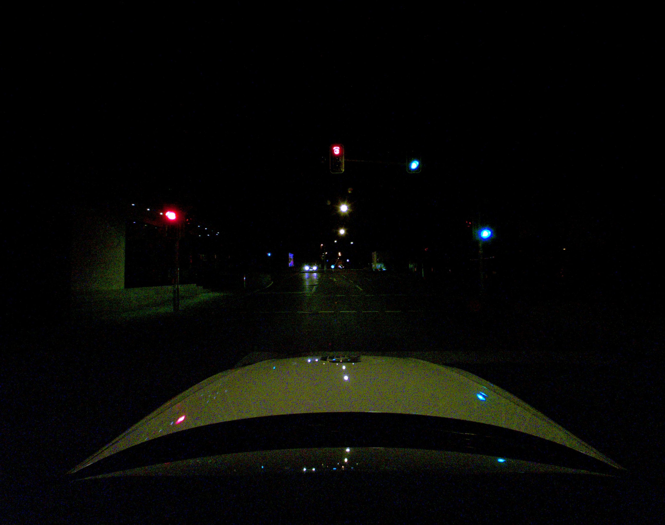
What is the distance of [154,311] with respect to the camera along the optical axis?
7.76 metres

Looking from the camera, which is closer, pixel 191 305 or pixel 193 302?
pixel 191 305

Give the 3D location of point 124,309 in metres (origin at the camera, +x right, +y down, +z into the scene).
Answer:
(-6.63, 1.48, 7.77)

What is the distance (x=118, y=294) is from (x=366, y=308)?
7728 mm

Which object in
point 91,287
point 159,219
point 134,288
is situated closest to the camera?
point 91,287

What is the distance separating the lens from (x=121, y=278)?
7.69 meters

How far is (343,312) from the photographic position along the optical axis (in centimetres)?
768

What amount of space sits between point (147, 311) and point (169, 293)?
2265mm

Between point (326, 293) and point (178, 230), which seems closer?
point (178, 230)

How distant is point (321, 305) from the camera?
913 cm

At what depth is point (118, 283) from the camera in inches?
299

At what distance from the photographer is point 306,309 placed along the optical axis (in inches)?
327

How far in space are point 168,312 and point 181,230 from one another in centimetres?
265

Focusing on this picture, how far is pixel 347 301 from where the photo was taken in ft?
32.1

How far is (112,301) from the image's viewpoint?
7.38 metres

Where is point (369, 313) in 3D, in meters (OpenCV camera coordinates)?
(0.97, 1.56, 7.48)

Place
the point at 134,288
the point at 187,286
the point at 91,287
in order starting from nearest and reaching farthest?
the point at 91,287 < the point at 134,288 < the point at 187,286

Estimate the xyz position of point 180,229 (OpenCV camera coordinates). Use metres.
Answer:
(-5.23, -1.04, 8.31)

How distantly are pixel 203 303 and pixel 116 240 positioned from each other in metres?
3.29

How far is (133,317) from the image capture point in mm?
6884

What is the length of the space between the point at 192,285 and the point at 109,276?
4.10 m

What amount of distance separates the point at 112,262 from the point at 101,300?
1137 millimetres

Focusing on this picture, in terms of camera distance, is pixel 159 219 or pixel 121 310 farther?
pixel 159 219
